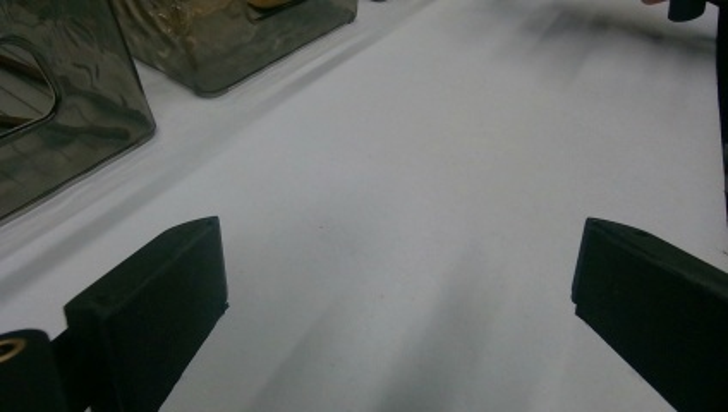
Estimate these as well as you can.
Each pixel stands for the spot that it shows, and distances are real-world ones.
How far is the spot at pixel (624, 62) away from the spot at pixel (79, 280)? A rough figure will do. 382 mm.
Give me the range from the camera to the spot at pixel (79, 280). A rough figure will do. 134 mm.
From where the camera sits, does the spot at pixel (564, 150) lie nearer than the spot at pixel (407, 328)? Nope.
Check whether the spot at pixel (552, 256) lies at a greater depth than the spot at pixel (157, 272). Yep.
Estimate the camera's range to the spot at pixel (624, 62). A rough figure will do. 299 mm.
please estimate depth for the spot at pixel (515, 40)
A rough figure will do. 303 mm.
